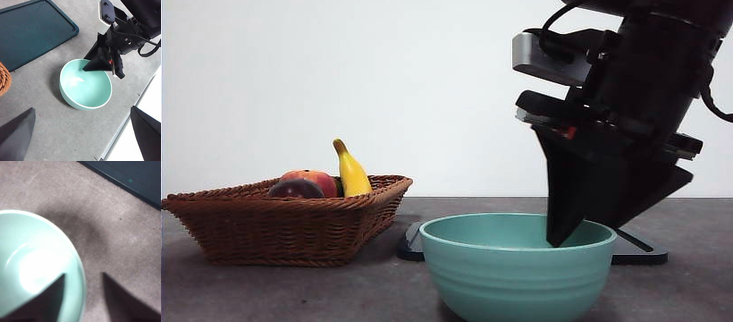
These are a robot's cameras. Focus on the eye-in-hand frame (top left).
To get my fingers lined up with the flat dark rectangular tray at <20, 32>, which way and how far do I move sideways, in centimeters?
Left: 16.1 cm
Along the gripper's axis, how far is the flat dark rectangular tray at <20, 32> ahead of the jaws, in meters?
0.337 m
